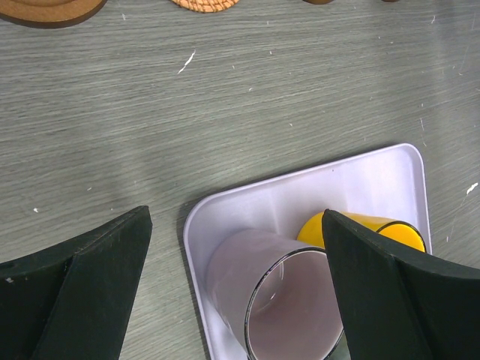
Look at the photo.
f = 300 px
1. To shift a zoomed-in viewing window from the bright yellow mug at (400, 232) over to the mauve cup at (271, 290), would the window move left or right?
left
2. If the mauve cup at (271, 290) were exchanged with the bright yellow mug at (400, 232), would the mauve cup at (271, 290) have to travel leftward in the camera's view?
no
